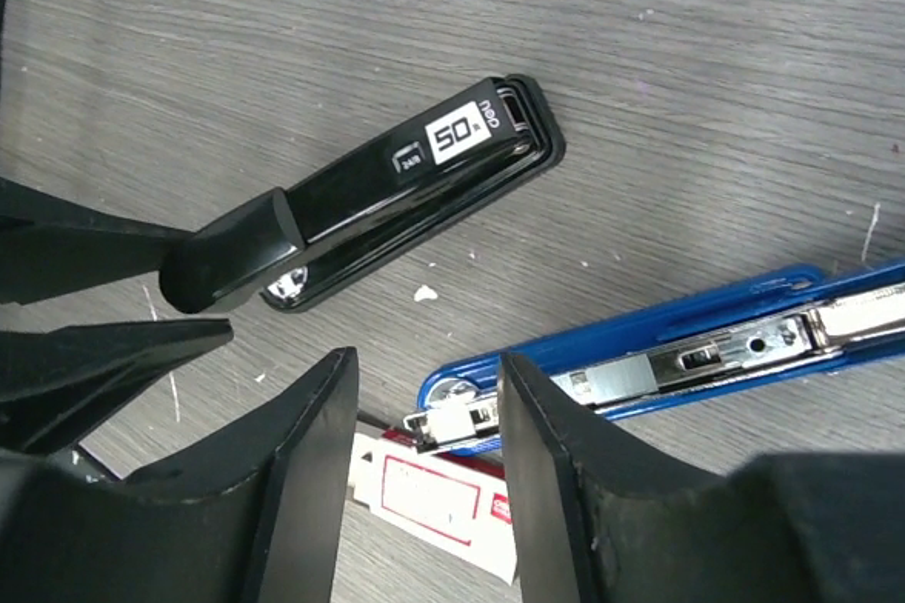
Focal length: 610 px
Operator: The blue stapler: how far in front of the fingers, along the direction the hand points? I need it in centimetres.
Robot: 1.8
